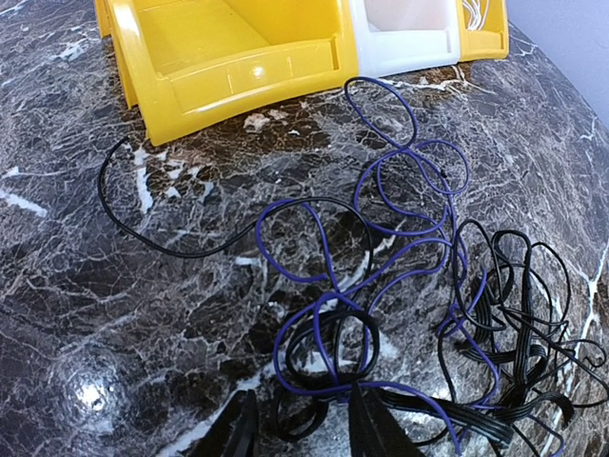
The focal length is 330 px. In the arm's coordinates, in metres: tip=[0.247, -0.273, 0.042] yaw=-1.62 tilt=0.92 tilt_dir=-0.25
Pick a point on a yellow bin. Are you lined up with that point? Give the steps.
Yellow bin: at (200, 71)
Going straight down, the gripper lands at: (285, 399)
Error right in the image ≈ -0.048 m
Error up in the image ≈ 0.125 m
Image right, in the arm's axes = (cos(yaw), sin(yaw)) = (cos(-1.62), sin(-1.62)) = (-0.049, -0.999)
Image up, in the arm's axes = (-sin(yaw), cos(yaw)) = (0.999, -0.049)
Move = error right × image right + error up × image up = -0.048 × (-0.049, -0.999) + 0.125 × (0.999, -0.049) = (0.127, 0.042) m
Target = tip + move = (0.247, -0.273) + (0.127, 0.042) = (0.374, -0.231) m
Length of the move = √(0.127² + 0.042²) = 0.134 m
Lined up (within 0.02 m)? 0.134 ≥ 0.02, so no
